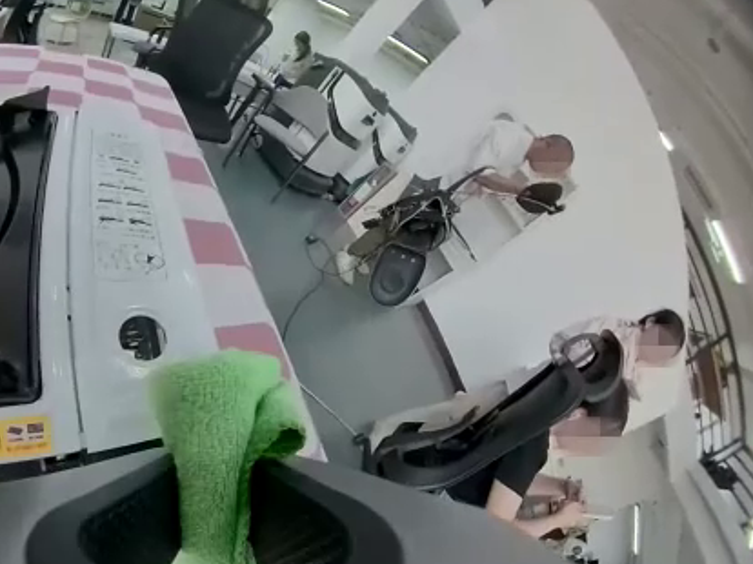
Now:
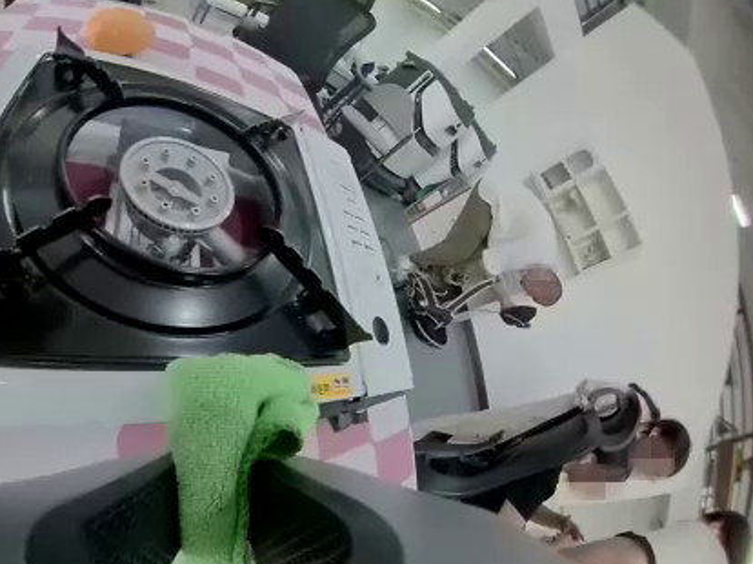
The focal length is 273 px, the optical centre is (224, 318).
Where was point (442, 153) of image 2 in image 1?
[364, 145]
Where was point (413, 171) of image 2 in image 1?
[339, 168]
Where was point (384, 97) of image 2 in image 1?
[297, 100]
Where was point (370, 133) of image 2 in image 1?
[288, 139]
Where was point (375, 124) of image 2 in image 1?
[292, 129]
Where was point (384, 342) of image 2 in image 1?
[148, 353]
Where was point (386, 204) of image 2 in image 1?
[319, 205]
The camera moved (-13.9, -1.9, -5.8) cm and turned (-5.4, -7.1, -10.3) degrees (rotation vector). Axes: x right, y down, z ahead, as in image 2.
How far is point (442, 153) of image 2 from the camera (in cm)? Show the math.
Match in image 1: (364, 145)
Lens distortion: too large to triangulate
Depth ≈ 181.1 cm
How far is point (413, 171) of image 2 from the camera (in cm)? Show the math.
Match in image 1: (339, 168)
Lens distortion: too large to triangulate
Depth ≈ 201.1 cm
